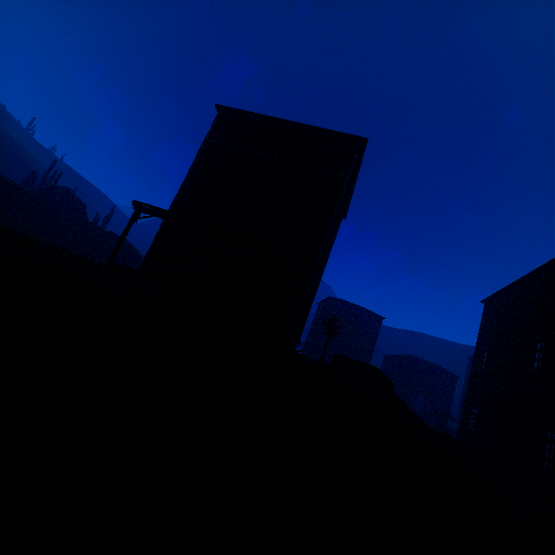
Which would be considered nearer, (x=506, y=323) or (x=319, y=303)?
(x=506, y=323)

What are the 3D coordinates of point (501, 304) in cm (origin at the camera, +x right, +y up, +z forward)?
(1476, -180, 1827)

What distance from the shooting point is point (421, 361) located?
131ft

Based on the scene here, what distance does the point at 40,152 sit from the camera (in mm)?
68938

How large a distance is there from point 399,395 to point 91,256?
40.6 meters

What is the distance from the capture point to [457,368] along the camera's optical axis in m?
70.2

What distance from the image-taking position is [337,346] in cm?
3822

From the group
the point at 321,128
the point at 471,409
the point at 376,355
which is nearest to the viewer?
the point at 321,128

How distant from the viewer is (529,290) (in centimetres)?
1533

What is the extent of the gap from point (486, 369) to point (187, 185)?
21.2 meters

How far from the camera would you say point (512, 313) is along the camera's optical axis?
16438 millimetres

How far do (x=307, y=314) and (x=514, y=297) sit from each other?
1255 centimetres

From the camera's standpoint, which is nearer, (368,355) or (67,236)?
(67,236)

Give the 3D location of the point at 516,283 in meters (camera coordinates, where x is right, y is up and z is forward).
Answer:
(14.46, -0.34, 16.80)

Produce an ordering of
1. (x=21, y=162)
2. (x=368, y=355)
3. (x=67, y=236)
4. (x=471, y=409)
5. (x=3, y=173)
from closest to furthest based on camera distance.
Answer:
(x=471, y=409) < (x=67, y=236) < (x=368, y=355) < (x=3, y=173) < (x=21, y=162)

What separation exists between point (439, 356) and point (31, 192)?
89.4 metres

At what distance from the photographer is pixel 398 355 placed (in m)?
39.8

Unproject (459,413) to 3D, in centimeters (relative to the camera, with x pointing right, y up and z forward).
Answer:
(2758, -2060, 4212)

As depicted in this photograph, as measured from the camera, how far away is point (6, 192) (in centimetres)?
2253

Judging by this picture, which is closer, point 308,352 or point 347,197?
point 347,197

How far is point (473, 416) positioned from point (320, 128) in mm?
19643

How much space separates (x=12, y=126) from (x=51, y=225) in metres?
61.5

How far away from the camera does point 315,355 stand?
37812 mm
